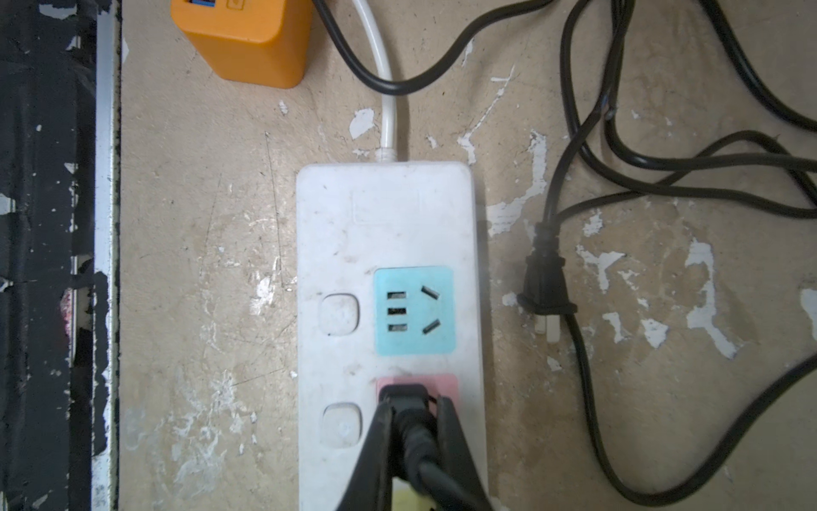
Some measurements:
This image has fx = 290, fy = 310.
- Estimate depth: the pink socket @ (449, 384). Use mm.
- Roughly 115mm from the viewpoint.
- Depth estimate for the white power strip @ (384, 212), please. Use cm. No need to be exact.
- Estimated at 12cm.
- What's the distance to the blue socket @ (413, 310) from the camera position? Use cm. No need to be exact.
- That's 12cm.
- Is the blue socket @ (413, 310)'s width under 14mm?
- nope
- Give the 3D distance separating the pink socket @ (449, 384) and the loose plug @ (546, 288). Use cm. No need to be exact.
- About 6cm, straight-line.
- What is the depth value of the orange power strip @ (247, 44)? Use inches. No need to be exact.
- Around 5in.
